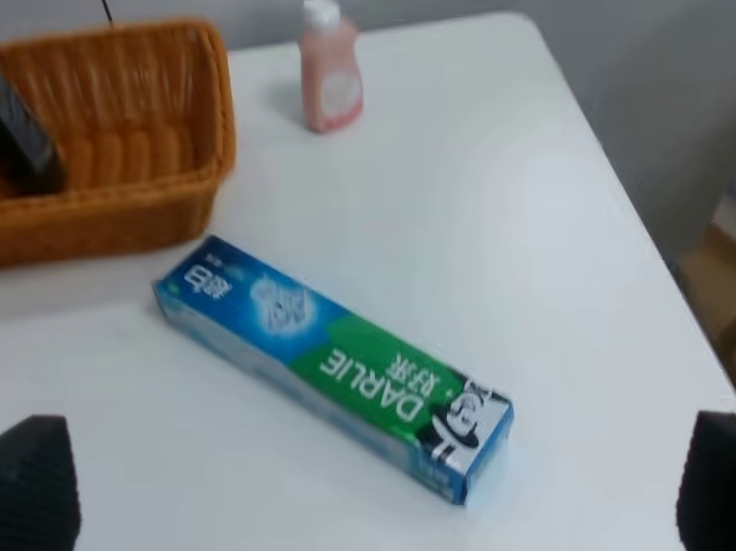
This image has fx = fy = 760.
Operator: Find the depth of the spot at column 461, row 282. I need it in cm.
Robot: 54.1 cm.
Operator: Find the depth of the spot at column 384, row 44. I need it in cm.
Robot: 71.4 cm.
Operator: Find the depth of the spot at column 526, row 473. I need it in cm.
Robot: 45.1 cm.
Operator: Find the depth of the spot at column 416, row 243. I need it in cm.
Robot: 56.4 cm.
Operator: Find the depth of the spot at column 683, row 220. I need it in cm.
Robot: 114.7 cm.
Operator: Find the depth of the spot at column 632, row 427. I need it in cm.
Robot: 46.9 cm.
